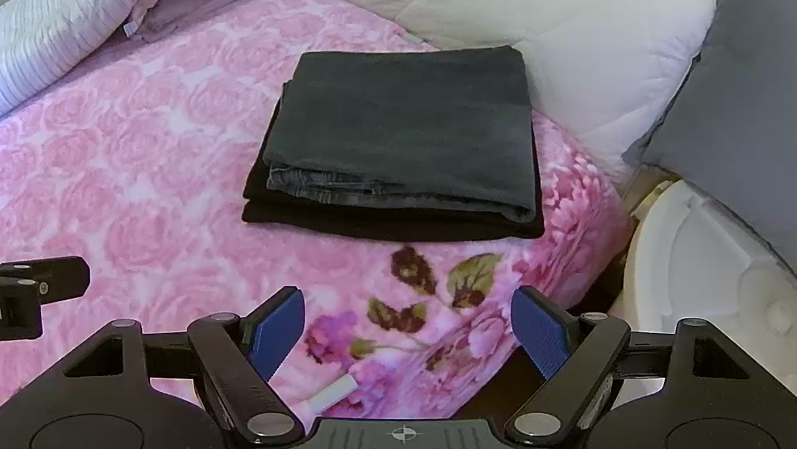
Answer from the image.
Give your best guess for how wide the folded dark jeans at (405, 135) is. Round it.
0.32m
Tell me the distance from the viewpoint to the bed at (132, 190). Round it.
0.57m
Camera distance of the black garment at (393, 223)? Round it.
0.48m
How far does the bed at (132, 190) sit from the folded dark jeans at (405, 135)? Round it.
0.40m
